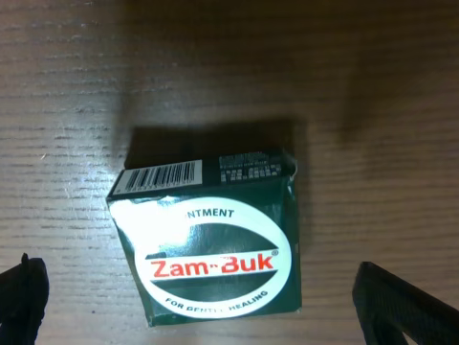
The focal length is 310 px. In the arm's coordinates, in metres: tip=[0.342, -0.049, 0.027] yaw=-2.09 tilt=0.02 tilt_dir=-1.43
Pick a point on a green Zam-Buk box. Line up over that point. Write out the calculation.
Green Zam-Buk box: pixel (206, 211)
Spot straight below the gripper: (199, 257)
Error right in the picture: about 0.002 m
Error up in the picture: about 0.018 m
Picture right, in the arm's axes = (cos(yaw), sin(yaw)) = (cos(-2.09), sin(-2.09)) = (-0.496, -0.868)
Picture up, in the arm's axes = (-sin(yaw), cos(yaw)) = (0.868, -0.496)
Move = error right * picture right + error up * picture up = 0.002 * (-0.496, -0.868) + 0.018 * (0.868, -0.496) = (0.015, -0.011) m
Target = tip + move = (0.342, -0.049) + (0.015, -0.011) = (0.357, -0.060) m
Length of the move = sqrt(0.015^2 + (-0.011)^2) = 0.019 m
Lined up already (within 0.02 m)? 0.019 < 0.02, so yes
